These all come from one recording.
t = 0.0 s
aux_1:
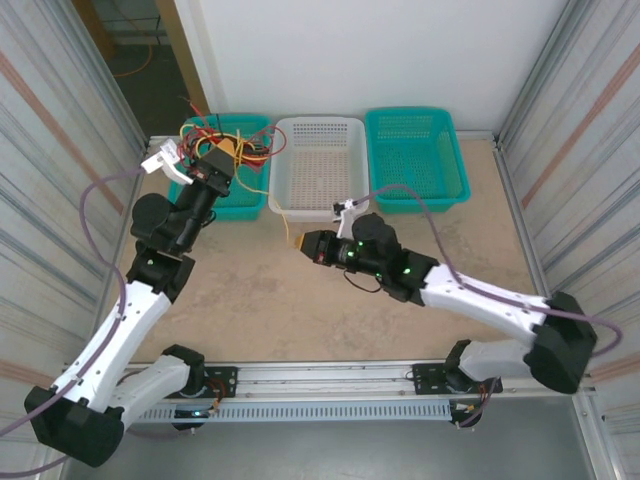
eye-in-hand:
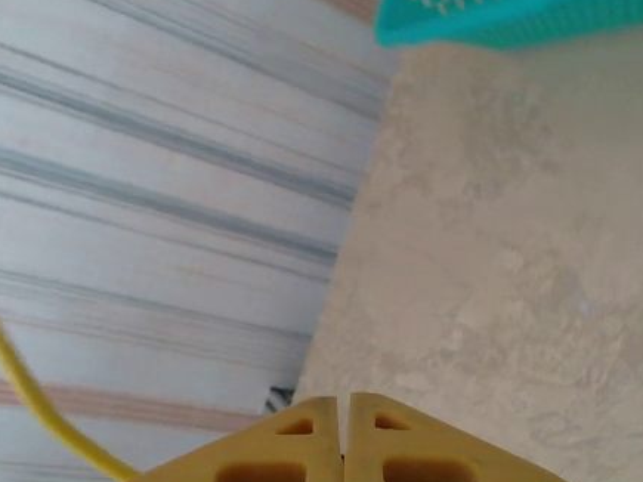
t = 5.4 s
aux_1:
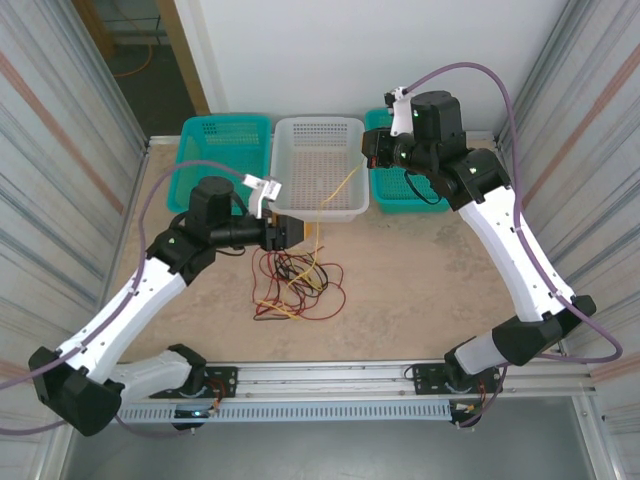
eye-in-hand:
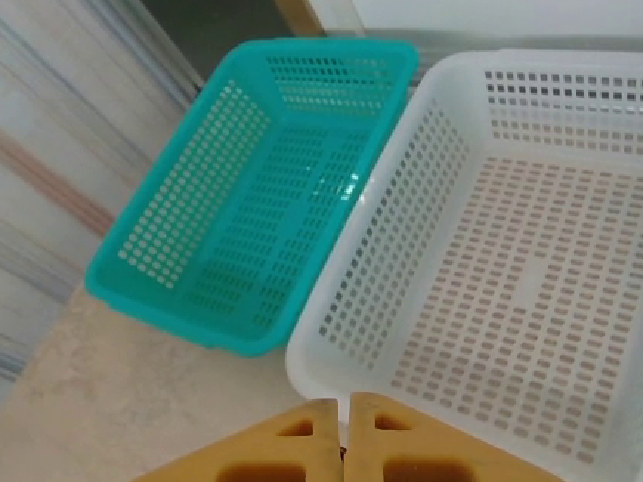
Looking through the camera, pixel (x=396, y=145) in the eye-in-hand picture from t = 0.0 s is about 0.601 m away.
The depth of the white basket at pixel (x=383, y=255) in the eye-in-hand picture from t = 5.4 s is 0.513 m.
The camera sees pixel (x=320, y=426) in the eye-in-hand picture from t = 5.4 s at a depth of 0.082 m.
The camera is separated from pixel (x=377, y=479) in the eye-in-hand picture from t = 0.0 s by 0.068 m.
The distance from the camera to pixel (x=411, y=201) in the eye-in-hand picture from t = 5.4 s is 0.535 m.
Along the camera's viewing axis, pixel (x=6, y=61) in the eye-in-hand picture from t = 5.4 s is 0.705 m out.
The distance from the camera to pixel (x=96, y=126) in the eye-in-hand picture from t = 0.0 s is 0.598 m.
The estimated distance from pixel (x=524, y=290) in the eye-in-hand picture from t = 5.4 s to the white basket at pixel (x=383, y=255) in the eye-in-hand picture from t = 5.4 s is 0.126 m.
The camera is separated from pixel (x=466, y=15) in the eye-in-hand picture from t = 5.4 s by 0.645 m.
